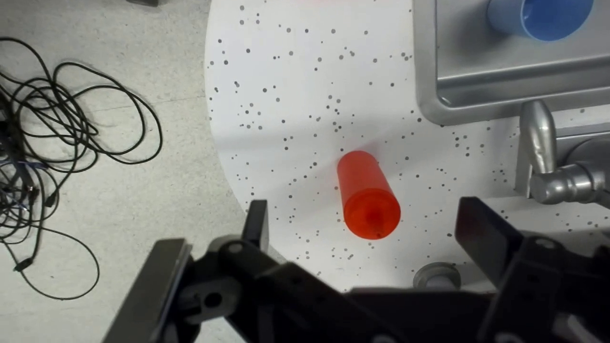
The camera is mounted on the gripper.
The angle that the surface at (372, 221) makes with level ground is 16°.
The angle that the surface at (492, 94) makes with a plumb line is 6°.
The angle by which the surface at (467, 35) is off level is 1°.
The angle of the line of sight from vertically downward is 21°.
